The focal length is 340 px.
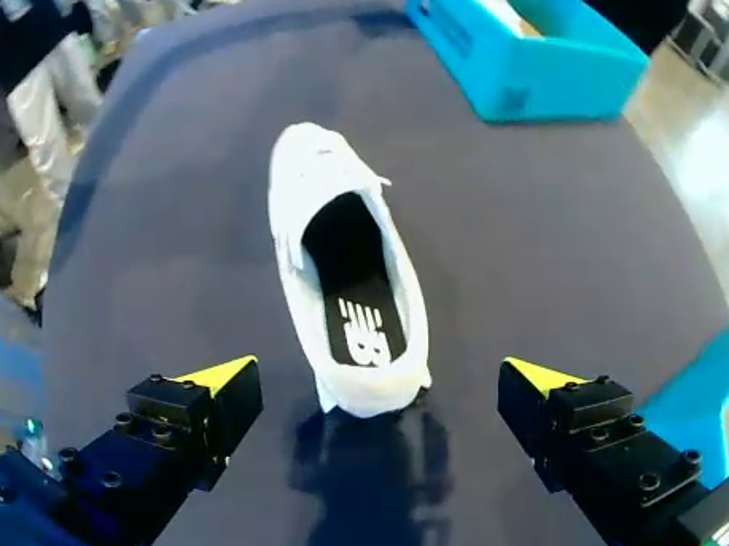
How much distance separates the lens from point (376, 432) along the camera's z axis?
0.264 meters

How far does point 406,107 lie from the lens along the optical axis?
1.346 feet

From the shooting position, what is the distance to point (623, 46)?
1.084 feet

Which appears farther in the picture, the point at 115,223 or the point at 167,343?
the point at 115,223

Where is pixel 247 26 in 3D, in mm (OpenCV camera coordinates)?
(-251, -497, 519)

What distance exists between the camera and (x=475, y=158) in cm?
37.7

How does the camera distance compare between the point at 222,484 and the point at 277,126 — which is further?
the point at 277,126

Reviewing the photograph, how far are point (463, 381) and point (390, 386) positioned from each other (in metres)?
0.131

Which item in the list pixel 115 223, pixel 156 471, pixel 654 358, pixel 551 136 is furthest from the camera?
pixel 551 136

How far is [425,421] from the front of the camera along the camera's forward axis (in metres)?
0.267

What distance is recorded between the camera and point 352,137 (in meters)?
0.386

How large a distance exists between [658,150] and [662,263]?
10.42 inches

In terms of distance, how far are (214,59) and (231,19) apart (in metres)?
0.185

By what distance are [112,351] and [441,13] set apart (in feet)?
2.098

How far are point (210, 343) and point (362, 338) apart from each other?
148mm

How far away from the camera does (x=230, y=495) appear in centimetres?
23.5

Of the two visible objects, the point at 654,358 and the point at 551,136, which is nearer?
the point at 654,358

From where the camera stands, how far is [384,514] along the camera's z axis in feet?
0.766

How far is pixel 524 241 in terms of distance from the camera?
0.334 metres

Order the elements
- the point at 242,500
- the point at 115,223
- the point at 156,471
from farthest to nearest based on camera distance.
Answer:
the point at 115,223 > the point at 242,500 > the point at 156,471

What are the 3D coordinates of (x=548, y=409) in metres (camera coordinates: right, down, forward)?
(0.051, 0.040, 0.079)

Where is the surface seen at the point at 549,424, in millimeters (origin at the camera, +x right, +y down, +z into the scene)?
(50, 43, 76)

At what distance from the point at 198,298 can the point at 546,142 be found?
47.8cm
